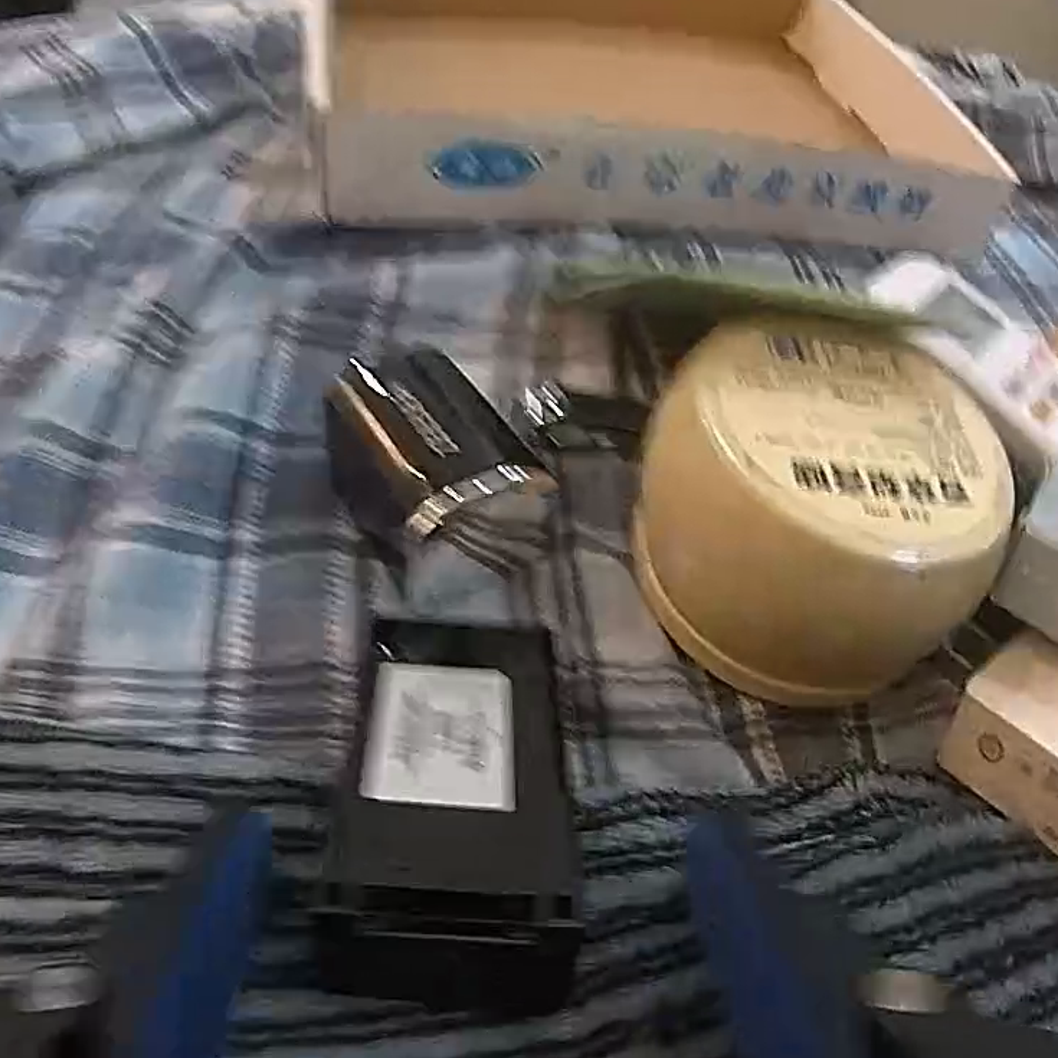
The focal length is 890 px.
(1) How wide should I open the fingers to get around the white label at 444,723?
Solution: 0.8 in
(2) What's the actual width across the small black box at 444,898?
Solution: 1.2 in
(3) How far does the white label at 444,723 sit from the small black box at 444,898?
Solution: 1.2 in
